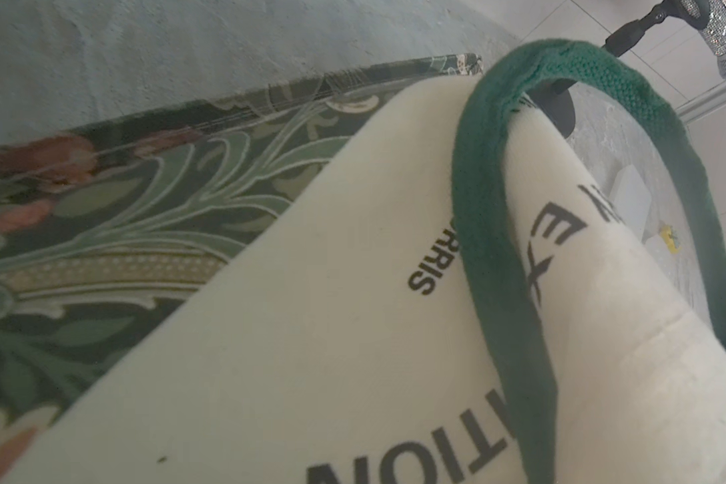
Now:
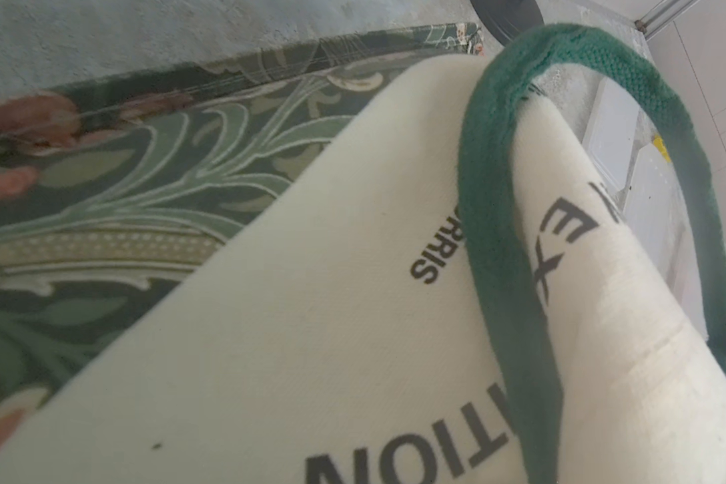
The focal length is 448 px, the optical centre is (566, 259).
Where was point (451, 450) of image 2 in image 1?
moved
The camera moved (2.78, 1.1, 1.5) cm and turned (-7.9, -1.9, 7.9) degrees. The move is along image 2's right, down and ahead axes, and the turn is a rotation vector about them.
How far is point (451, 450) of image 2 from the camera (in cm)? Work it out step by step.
Match in image 1: it moved, so can't triangulate
Depth ≈ 11.1 cm
